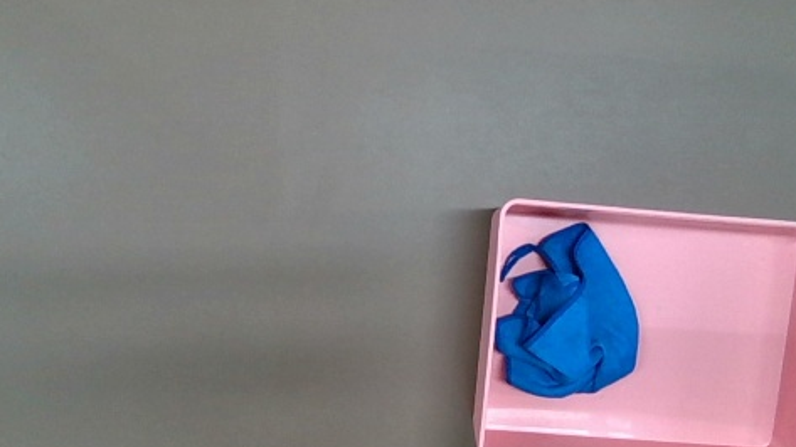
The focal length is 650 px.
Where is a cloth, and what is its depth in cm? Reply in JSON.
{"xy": [567, 340], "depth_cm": 59.1}
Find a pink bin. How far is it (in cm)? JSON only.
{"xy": [739, 400], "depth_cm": 64.4}
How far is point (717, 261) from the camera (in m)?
0.628
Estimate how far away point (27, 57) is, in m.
0.607
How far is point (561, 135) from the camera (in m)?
0.616
